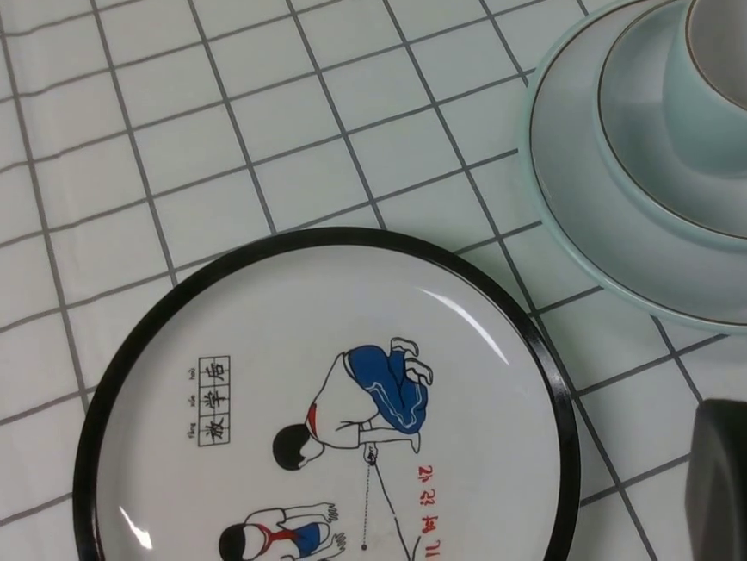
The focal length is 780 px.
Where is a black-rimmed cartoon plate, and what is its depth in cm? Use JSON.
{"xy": [330, 421], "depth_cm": 31.5}
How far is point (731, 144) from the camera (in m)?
0.310
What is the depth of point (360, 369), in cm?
32.4
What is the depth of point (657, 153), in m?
0.352
